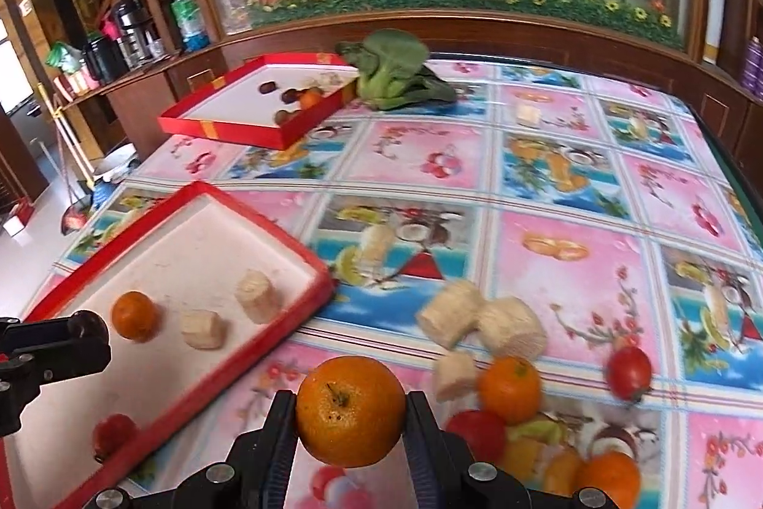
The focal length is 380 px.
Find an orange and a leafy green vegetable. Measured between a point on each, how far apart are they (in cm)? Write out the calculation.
Orange: pixel (350, 416), depth ≈ 10.1 cm
Leafy green vegetable: pixel (390, 72), depth ≈ 38.4 cm
Offset across the image ≈ 30.8 cm
Depth offset = 38.4 - 10.1 = 28.3 cm
Total distance = √(offset across the image² + depth offset²) = √(30.8² + 28.3²) = 41.8 cm
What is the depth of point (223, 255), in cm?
29.8
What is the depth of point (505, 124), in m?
0.37
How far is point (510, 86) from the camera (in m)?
0.43
